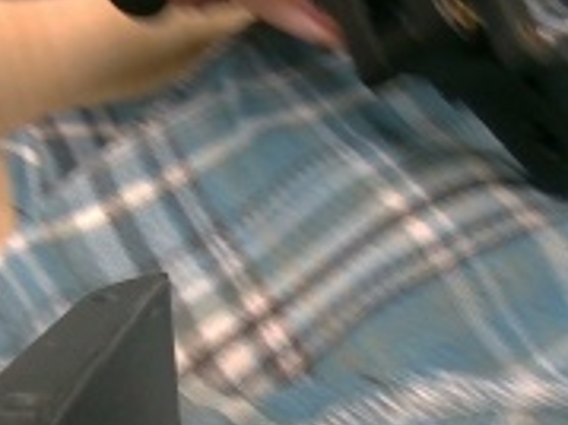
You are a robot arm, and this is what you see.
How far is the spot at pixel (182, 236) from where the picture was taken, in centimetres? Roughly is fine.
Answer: ~16 centimetres
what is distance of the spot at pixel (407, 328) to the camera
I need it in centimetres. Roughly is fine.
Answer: ~14 centimetres
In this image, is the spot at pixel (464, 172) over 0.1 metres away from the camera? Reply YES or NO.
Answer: YES
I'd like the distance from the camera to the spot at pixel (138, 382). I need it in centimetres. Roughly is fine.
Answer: ~8 centimetres
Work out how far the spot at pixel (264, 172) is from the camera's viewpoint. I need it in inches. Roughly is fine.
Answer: ~6 inches
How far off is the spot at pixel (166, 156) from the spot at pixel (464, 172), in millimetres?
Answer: ~71 millimetres
